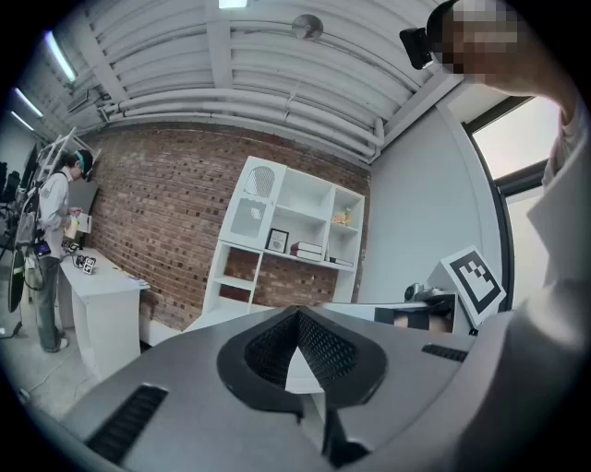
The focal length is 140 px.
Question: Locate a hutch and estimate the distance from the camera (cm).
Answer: (296, 230), 119.4cm

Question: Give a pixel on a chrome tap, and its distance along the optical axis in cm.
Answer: The camera can't see the chrome tap from here.

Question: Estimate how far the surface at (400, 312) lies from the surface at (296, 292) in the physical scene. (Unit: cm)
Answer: approx 118.8cm

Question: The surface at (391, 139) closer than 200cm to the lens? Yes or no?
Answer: yes

